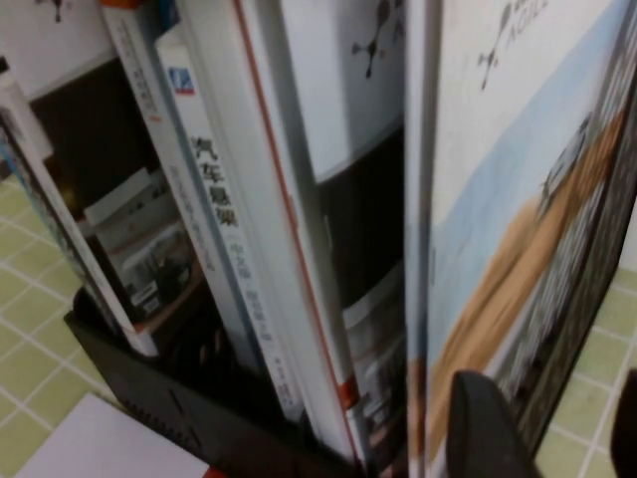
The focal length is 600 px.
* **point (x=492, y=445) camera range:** 8.4 cm
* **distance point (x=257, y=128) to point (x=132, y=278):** 14.3 cm
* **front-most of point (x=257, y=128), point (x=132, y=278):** point (x=257, y=128)
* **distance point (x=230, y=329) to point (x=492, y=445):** 24.3 cm
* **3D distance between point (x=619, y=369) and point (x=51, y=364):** 39.0 cm
